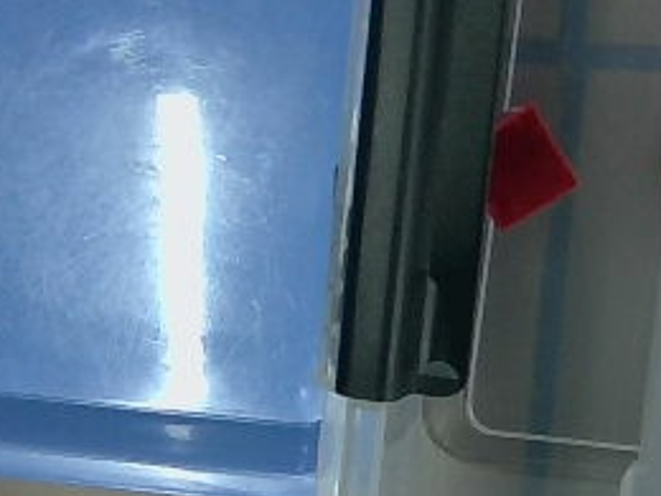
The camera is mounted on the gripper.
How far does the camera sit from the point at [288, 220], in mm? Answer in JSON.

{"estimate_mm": 457}

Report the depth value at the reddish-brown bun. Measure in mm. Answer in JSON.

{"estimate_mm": null}

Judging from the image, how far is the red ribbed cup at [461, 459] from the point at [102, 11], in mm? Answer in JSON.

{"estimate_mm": null}

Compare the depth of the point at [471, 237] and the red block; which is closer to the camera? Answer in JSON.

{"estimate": "point at [471, 237]"}

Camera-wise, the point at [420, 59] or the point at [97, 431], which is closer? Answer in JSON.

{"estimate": "point at [420, 59]"}

